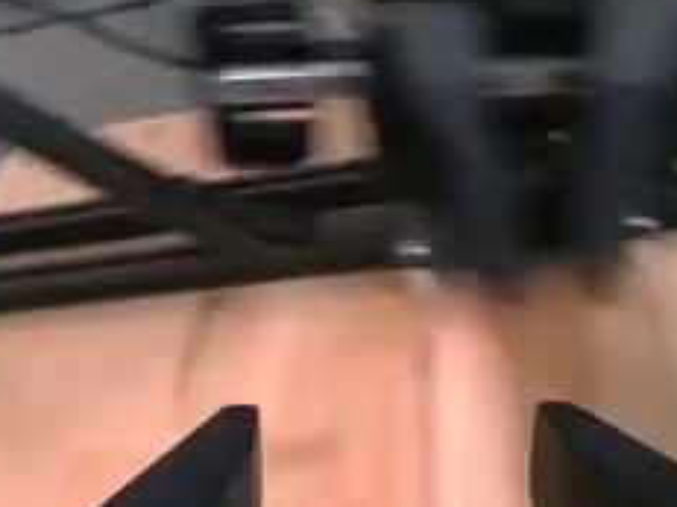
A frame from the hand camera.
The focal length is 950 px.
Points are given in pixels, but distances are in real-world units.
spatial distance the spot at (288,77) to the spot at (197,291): 10.8 inches.
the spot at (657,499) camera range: 3.1 inches.
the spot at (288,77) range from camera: 10.3 inches.
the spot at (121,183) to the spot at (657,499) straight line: 16.8 inches.
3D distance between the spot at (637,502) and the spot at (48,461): 16.3 inches.
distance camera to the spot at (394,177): 10.1 inches.
